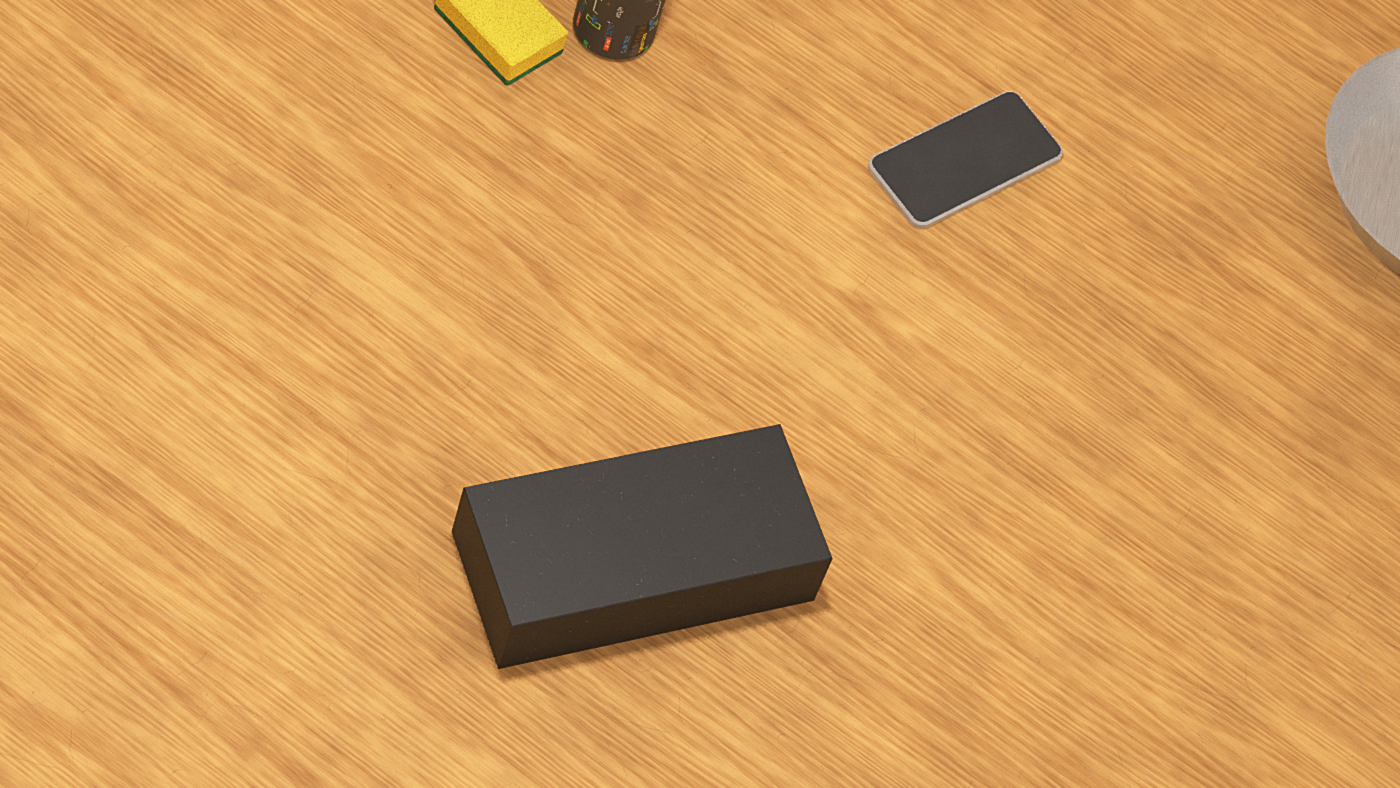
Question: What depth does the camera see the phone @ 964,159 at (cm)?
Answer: approximately 310 cm

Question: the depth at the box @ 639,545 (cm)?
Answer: approximately 280 cm

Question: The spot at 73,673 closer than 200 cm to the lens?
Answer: no

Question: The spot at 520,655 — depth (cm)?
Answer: approximately 279 cm

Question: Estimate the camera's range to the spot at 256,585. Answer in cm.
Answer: approximately 280 cm

